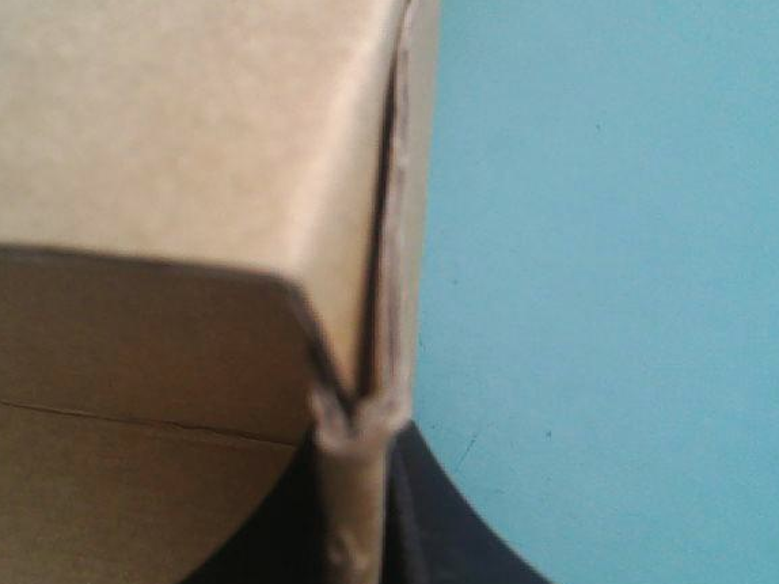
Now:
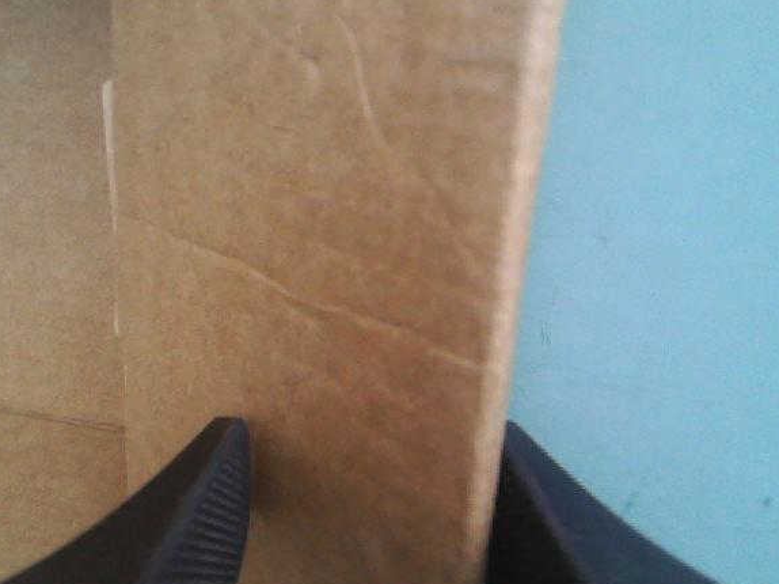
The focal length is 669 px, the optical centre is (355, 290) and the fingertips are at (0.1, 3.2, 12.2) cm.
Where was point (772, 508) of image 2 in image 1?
[551, 438]
